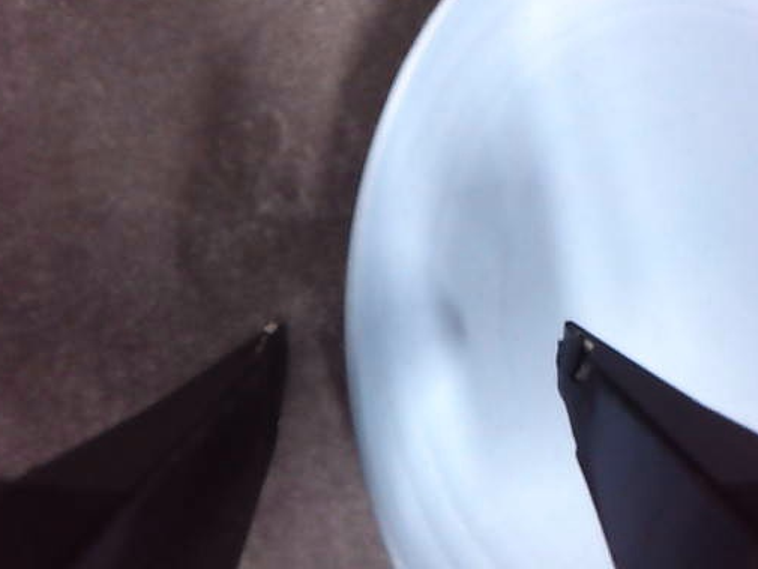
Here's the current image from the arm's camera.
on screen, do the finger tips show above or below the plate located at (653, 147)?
below
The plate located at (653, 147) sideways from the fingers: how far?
2.2 inches to the right
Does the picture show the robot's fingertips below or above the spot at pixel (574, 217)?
below
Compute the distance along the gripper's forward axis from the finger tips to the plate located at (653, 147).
1.9 inches
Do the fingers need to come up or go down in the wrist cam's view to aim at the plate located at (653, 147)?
up
